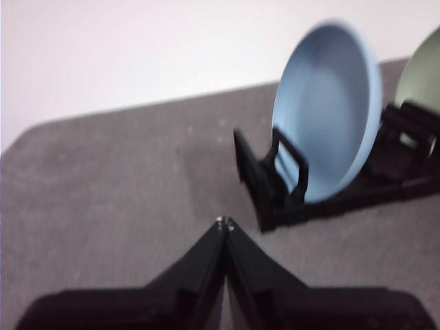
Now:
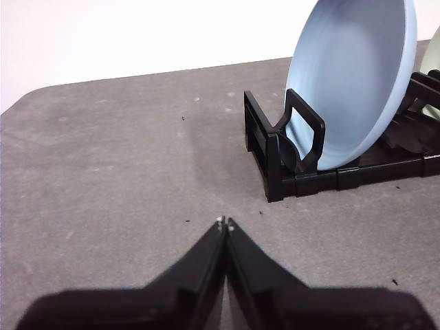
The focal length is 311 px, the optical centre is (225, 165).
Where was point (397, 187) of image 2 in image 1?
[380, 213]
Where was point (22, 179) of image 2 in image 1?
[28, 220]
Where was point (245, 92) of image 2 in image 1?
[235, 129]
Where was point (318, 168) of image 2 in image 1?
[305, 201]
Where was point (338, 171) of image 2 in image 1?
[324, 202]
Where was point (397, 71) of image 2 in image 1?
[367, 117]
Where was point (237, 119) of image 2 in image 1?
[229, 149]
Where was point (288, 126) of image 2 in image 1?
[277, 158]
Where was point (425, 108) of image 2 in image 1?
[401, 137]
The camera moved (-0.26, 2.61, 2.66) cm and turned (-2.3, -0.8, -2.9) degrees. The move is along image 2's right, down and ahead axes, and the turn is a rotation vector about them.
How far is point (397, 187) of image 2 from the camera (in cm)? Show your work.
In image 1: (380, 213)
Lens distortion: small
Without the rotation = (380, 213) rotated by (2.3, 0.8, 2.9) degrees = (382, 208)
Disparity in y = 208 - 187 = 21 px
Pixels from centre = 208 - 165 = 43 px
Depth = (focal length * move down - pixels from centre * move ahead) / disparity = (311 * 2.61 - 43 * 2.66) / 21 = (811.71 - 114.38) / 21 = 697.33 / 21 = 33.2 cm
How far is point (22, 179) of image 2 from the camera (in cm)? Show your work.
In image 1: (28, 220)
Lens distortion: small
Without the rotation = (28, 220) rotated by (2.3, 0.8, 2.9) degrees = (33, 197)
Disparity in y = 197 - 179 = 18 px
Pixels from centre = 197 - 165 = 32 px
Depth = (focal length * move down - pixels from centre * move ahead) / disparity = (311 * 2.61 - 32 * 2.66) / 18 = (811.71 - 85.12) / 18 = 726.59 / 18 = 40.4 cm
